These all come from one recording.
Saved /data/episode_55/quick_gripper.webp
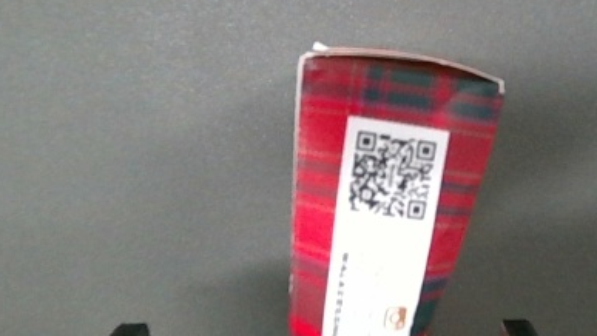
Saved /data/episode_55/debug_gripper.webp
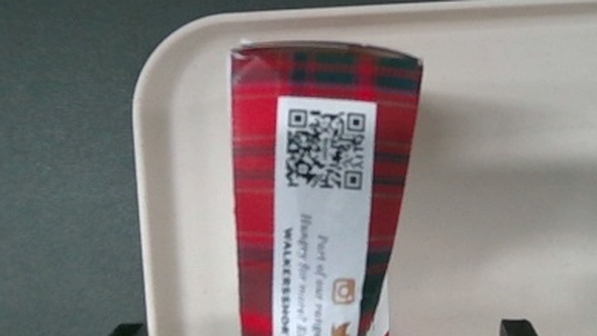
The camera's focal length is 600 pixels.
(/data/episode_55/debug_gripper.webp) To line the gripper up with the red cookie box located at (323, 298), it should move 0.004 m right and 0.032 m up.
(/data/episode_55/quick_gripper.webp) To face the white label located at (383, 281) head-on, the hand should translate 0.015 m right and 0.033 m up.
